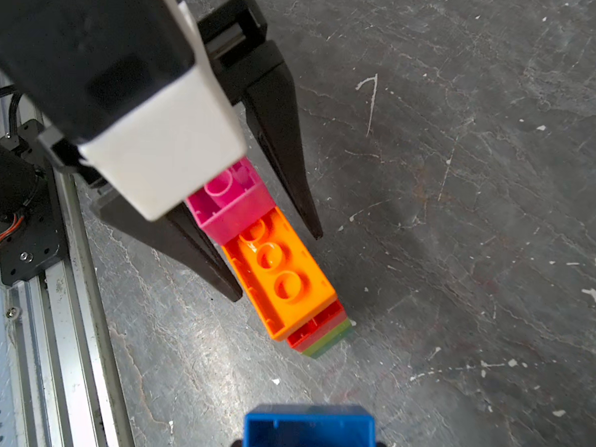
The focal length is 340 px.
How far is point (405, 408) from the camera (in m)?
0.238
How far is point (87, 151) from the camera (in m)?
0.079
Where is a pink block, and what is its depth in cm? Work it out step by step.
Location: (230, 203)
Edge pixels: (199, 225), (262, 181)
Size in the image = sqrt((262 - 199)^2 + (225 - 181)^2) = 77 px
Real size ≈ 3.2 cm
Depth = focal length * real size / size in the image = 340 * 3.2 / 77 = 14.1 cm
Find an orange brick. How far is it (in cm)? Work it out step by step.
Location: (280, 275)
Edge pixels: (246, 229), (307, 320)
Size in the image = sqrt((307 - 246)^2 + (320 - 229)^2) = 110 px
Real size ≈ 4.9 cm
Depth = focal length * real size / size in the image = 340 * 4.9 / 110 = 15.1 cm
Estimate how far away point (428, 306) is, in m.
0.256
